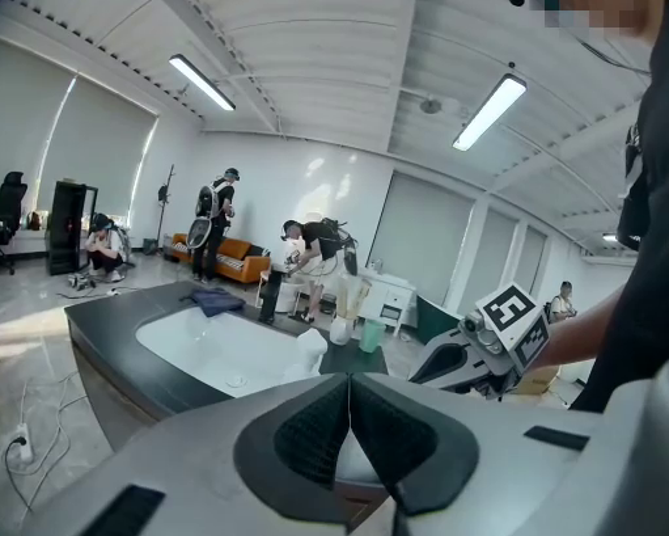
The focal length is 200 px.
Depth of the point at (367, 95) from the viewer?

~1.94 meters.

How much distance separates the camera from the point at (420, 396)?

~0.07 meters.

Distance of the point at (399, 222) from the lens?

~3.22 meters.

Distance between the point at (424, 252) and the point at (399, 222) please

~0.67 meters.

What's the depth to the point at (424, 252)?

~3.20 meters.

Which one's nearer, the point at (181, 205) or the point at (488, 159)?

The point at (488, 159).

